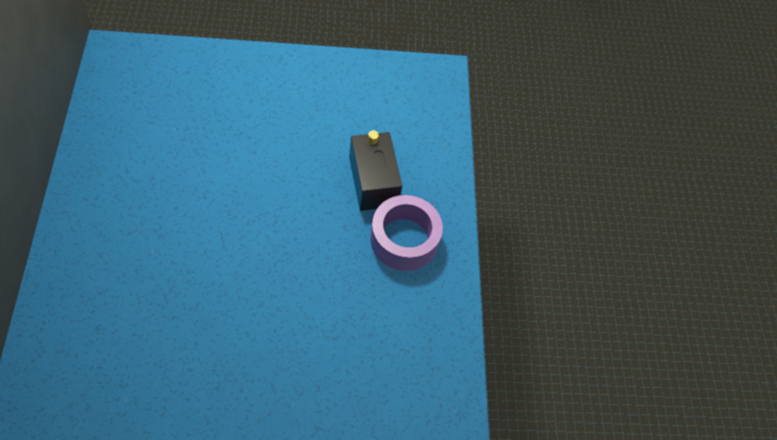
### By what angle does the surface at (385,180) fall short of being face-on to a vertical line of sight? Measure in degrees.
0°

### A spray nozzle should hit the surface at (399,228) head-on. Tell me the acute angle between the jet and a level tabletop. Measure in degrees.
90°

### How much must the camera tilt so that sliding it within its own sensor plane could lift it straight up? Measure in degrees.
60°

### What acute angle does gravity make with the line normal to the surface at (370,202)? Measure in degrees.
90°

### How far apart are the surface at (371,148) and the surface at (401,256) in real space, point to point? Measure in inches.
7 in

